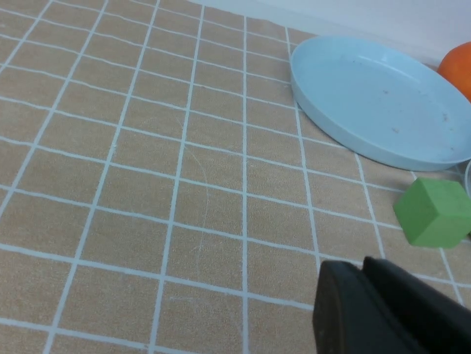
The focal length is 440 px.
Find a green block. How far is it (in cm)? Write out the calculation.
Position in the image: (436, 212)
Opposite edges: (414, 181), (456, 245)
Span in the image = sqrt((456 - 414)**2 + (245 - 181)**2) = 77 px
Physical span ~ 5.3 cm
Depth = focal length * physical span / span in the image = 440 * 5.3 / 77 = 30.3 cm
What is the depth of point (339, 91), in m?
0.429
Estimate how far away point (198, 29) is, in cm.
45.4
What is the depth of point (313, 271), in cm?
27.6
